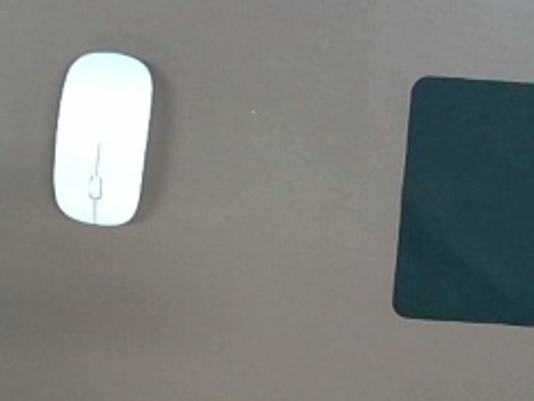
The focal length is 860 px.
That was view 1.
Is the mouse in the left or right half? left
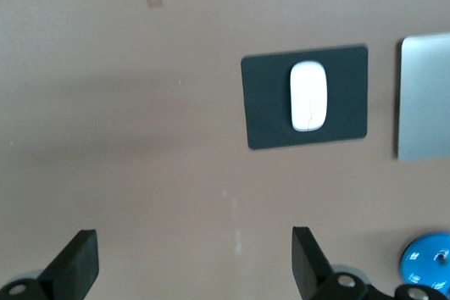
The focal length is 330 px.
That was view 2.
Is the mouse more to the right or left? right
